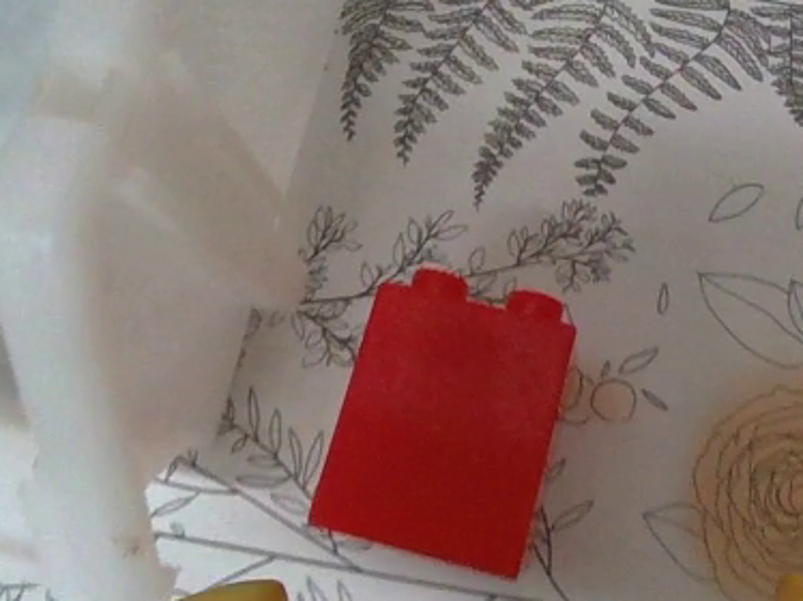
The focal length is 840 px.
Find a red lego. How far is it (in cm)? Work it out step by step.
Pixel: (434, 471)
Opposite edges: (413, 549), (479, 303)
Size in the image = √((479 − 413)² + (549 − 303)²) = 255 px
Real size ≈ 3.7 cm
Depth = focal length × real size / size in the image = 840 × 3.7 / 255 = 12.2 cm
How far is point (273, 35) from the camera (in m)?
0.14
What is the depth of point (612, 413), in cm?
15.5
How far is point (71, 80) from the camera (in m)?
0.09
